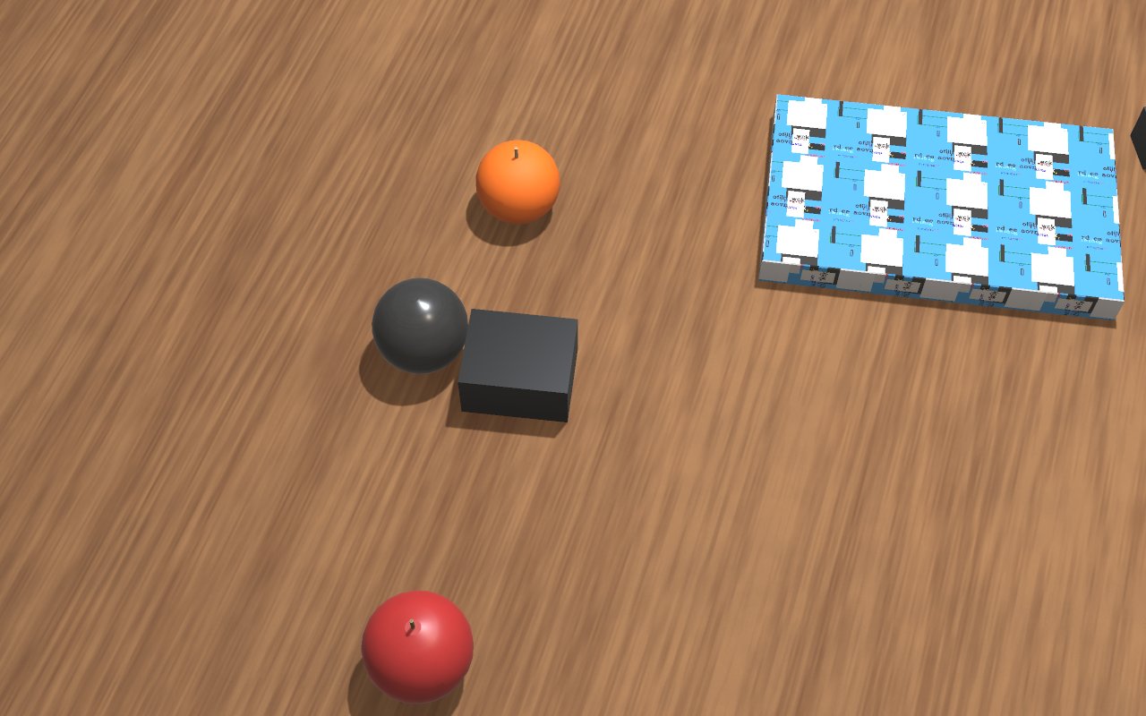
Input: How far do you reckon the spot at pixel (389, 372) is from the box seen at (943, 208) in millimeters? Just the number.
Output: 422
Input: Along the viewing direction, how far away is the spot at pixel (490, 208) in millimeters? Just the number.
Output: 1109
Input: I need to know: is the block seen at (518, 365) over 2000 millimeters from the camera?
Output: nope
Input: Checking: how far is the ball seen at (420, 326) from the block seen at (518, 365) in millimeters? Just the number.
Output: 72
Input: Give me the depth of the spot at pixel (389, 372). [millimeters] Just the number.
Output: 1067
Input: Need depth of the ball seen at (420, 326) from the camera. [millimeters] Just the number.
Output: 1015
